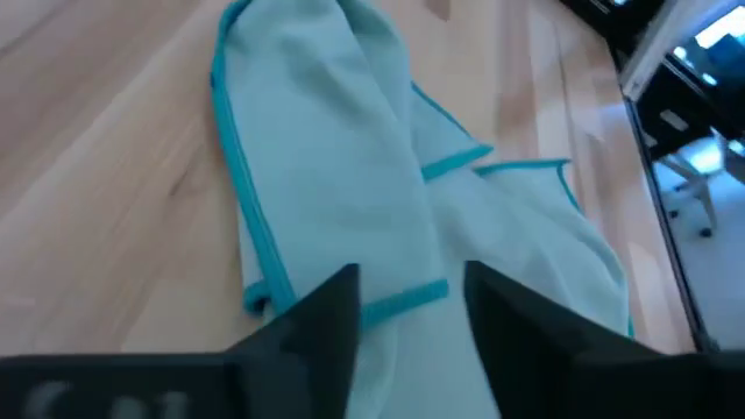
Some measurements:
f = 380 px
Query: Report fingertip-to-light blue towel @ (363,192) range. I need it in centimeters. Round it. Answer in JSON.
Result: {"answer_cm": 4}
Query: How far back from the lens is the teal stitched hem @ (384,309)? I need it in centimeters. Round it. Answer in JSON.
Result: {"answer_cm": 12}
